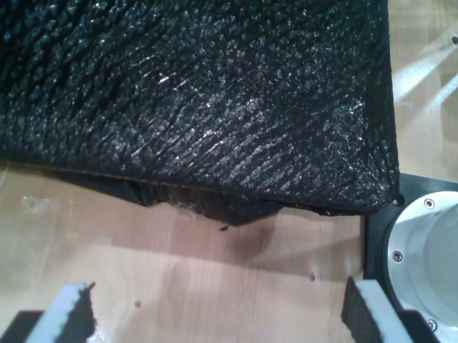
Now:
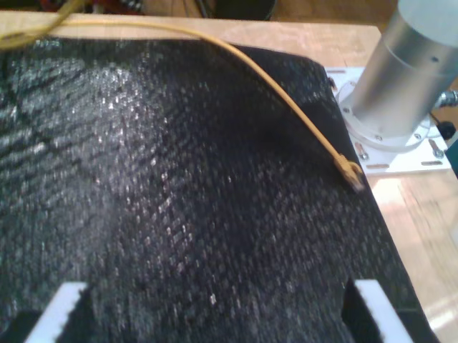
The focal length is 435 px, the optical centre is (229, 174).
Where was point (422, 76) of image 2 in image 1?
out of view
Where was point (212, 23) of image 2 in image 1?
out of view
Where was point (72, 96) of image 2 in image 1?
out of view
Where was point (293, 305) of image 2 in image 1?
out of view
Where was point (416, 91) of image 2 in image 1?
out of view
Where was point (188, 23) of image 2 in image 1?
out of view
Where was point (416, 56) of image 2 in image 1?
out of view
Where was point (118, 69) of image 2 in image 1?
out of view
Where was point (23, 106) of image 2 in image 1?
out of view
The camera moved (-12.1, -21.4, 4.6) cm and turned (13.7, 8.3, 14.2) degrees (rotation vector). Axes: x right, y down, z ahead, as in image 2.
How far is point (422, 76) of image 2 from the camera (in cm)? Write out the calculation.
Same point in image 1: out of view, so can't triangulate
Estimated depth ≈ 48.3 cm
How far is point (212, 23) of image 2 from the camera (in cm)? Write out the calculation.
Same point in image 1: out of view, so can't triangulate
Estimated depth ≈ 66.7 cm
